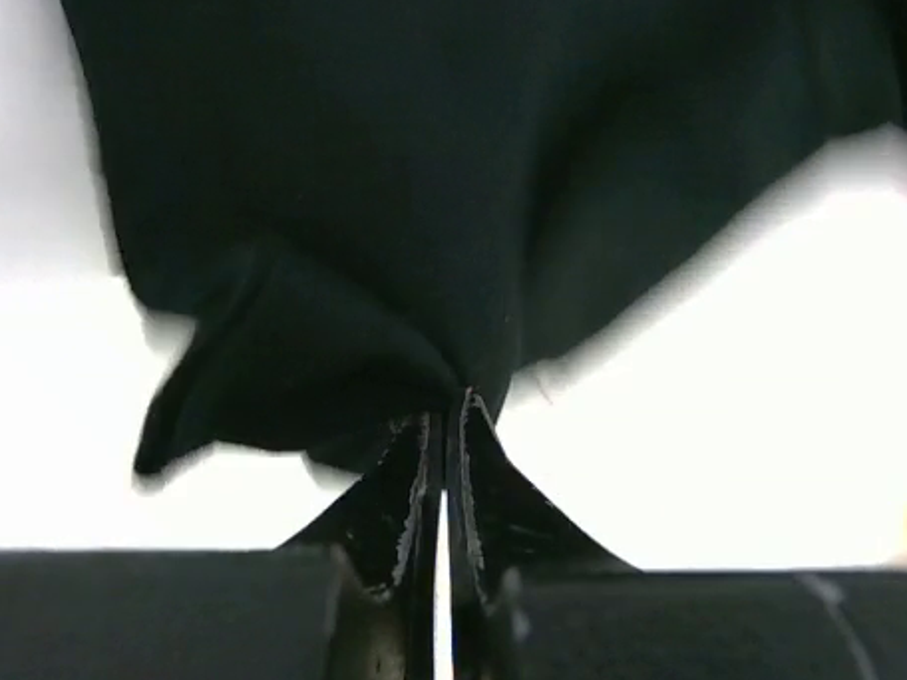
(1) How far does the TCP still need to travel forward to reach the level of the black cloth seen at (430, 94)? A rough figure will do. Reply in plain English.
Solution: About 88 mm.
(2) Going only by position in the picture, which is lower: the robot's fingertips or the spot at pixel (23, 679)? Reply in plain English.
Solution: In the picture, the spot at pixel (23, 679) appears lower than the robot's fingertips.
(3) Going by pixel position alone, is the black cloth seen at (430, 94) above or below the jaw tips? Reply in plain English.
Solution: In the image, the black cloth seen at (430, 94) is above the jaw tips.
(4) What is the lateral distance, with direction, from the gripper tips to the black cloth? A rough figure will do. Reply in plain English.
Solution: Roughly 4 mm to the left for the black cloth.
